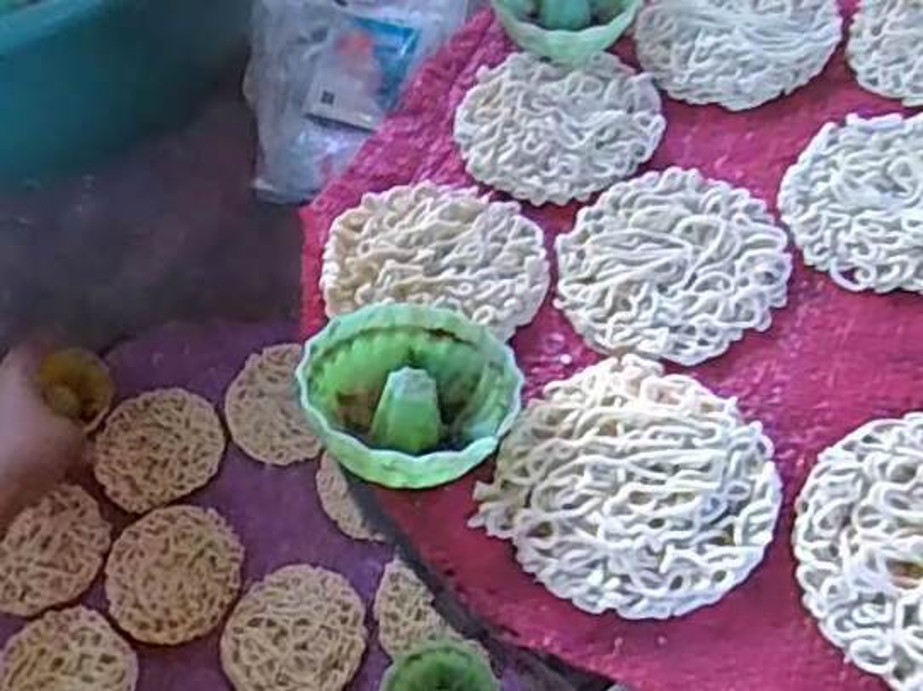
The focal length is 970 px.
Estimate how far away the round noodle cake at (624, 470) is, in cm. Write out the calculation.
Edges: (517, 419), (759, 563)
True size ≈ 7.8 cm
Size in the image = √((759 - 517)² + (563 - 419)²) = 282 px
Depth = focal length · true size / size in the image = 970 · 7.8 / 282 = 26.8 cm
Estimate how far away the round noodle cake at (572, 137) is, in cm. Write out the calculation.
Edges: (453, 128), (666, 128)
True size ≈ 7.9 cm
Size in the image = 666 - 453 = 213 px
Depth = focal length · true size / size in the image = 970 · 7.9 / 213 = 36.0 cm
